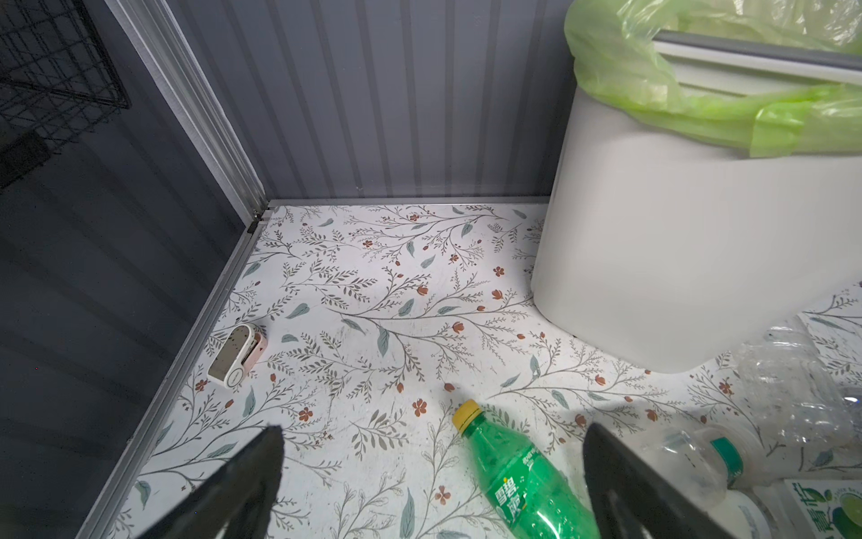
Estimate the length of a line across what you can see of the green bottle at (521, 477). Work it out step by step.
Actual size ≈ 5.8 cm
Edges: (489, 501), (547, 458)
Size in pixels = √((547 - 489)² + (501 - 458)²) = 72 px
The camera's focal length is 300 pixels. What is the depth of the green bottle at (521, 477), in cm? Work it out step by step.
Distance = focal length · actual size / size in pixels = 300 · 5.8 / 72 = 24.2 cm
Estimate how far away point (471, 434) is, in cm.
28.8
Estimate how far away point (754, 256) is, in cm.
20.1
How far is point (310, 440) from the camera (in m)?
0.322
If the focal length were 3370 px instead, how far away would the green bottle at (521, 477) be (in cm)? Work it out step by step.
Distance = focal length · actual size / size in pixels = 3370 · 5.8 / 72 = 271.5 cm
